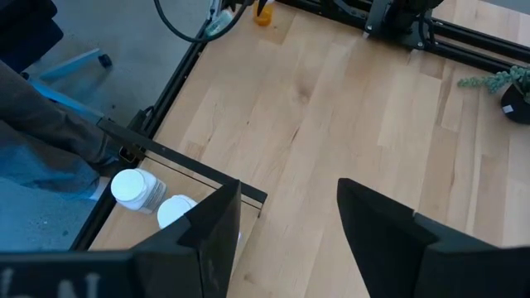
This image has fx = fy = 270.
Q1. Would you mind estimating how wide the white cap near (127, 185) is? Measure in inches. Just the number.
A1. 1.5

Q2. Which is closer: the white cap near (127, 185), the small green plant near (517, 77)?
A2. white cap

